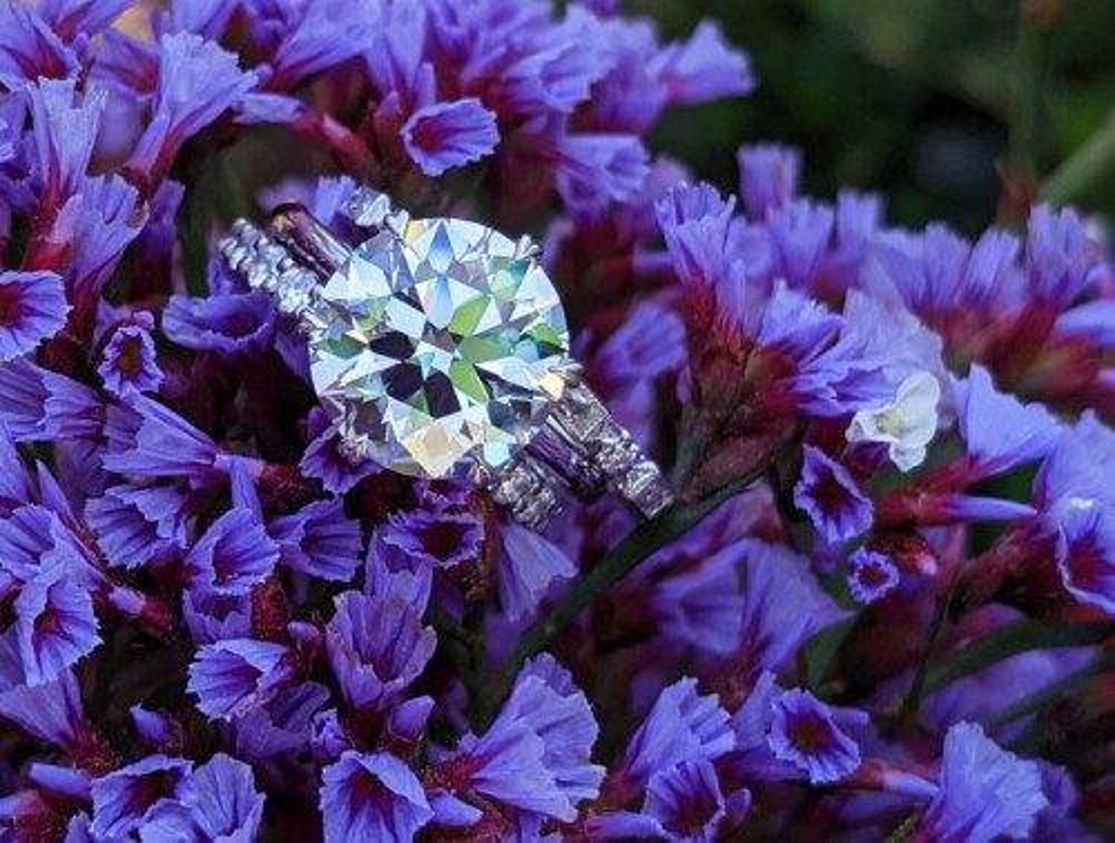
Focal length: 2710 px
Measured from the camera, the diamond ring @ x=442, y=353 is 10.9 cm away.
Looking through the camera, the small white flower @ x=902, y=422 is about 11.2 cm away.
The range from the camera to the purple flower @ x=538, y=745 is 10.1 cm.
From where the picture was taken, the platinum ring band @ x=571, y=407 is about 11.1 cm away.
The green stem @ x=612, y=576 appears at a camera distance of 11.2 cm.
